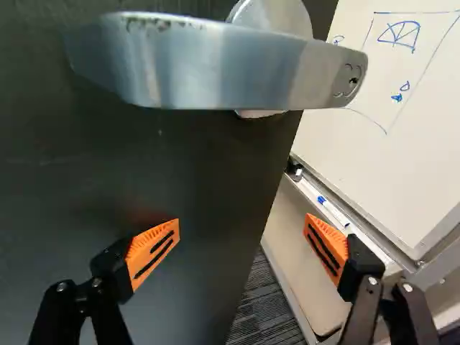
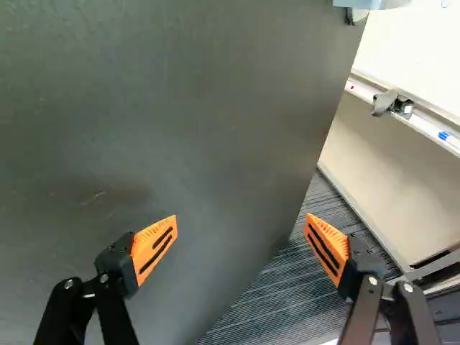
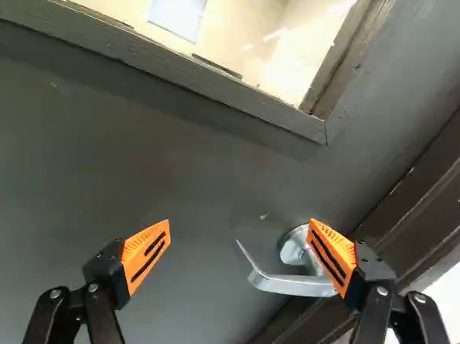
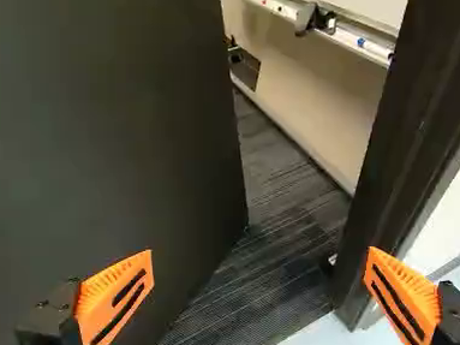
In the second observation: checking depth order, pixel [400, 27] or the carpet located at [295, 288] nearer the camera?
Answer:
Pixel [400, 27]
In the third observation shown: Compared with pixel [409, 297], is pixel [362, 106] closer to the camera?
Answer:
No
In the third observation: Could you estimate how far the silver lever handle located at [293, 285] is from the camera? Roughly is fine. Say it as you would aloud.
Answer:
Nineteen centimetres
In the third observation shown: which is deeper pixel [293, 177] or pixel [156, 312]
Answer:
Pixel [156, 312]
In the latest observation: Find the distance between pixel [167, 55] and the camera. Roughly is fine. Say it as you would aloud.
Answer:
Fifty-eight centimetres
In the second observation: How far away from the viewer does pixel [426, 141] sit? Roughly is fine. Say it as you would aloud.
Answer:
Sixty-five centimetres
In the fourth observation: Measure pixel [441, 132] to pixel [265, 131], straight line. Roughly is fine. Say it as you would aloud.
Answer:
One hundred thirty centimetres
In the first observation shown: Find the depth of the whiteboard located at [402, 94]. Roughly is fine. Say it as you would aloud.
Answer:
Thirty-six centimetres
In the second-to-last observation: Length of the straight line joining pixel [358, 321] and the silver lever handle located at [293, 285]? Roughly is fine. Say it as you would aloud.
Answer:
Twelve centimetres
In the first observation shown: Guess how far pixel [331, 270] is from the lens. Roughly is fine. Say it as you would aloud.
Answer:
Thirteen centimetres
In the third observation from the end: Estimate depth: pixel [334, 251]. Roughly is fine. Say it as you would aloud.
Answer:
Thirteen centimetres
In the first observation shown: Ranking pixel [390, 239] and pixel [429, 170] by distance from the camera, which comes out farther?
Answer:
Pixel [390, 239]
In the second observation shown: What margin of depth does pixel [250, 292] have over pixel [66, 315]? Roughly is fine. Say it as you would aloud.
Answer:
Seventy-four centimetres
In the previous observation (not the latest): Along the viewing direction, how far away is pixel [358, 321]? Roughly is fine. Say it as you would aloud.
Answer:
Eight centimetres
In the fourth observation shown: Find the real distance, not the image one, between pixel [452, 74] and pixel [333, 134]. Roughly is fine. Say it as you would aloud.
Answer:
Ninety-four centimetres
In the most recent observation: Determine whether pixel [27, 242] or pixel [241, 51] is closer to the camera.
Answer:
Pixel [27, 242]
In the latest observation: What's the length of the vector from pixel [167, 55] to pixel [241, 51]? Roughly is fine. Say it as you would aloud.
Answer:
One hundred eighty-four centimetres
